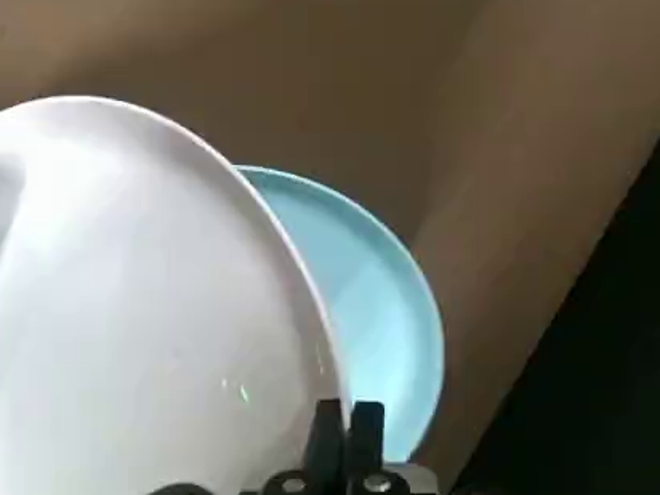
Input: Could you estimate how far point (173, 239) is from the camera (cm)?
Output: 18.2 cm
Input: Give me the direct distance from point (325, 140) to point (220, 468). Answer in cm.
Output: 20.4 cm
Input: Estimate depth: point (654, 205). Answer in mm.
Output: 637 mm
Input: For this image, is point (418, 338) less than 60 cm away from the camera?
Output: yep
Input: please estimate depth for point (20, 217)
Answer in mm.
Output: 199 mm
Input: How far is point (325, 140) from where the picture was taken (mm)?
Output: 344 mm
